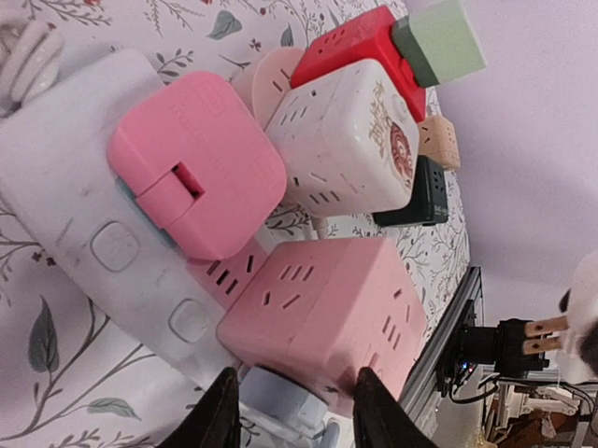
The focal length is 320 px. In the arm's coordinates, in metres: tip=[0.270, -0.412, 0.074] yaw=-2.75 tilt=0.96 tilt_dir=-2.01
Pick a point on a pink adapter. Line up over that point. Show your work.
Pink adapter: pixel (329, 308)
Where the gripper would land: (261, 371)
Gap right in the image ≈ 0.011 m
Gap up in the image ≈ 0.025 m
Image right, in the arm's axes = (cos(yaw), sin(yaw)) = (cos(-2.75), sin(-2.75)) = (-0.924, -0.382)
Image up, in the arm's axes = (-sin(yaw), cos(yaw)) = (0.382, -0.924)
Move = gap right × image right + gap up × image up = 0.011 × (-0.924, -0.382) + 0.025 × (0.382, -0.924) = (-0.001, -0.027) m
Goal = tip + move = (0.270, -0.412) + (-0.001, -0.027) = (0.269, -0.439) m
Length of the move = √((-0.001)² + (-0.027)²) = 0.027 m
Lined up before moving (within 0.02 m)? 0.027 ≥ 0.02, so no
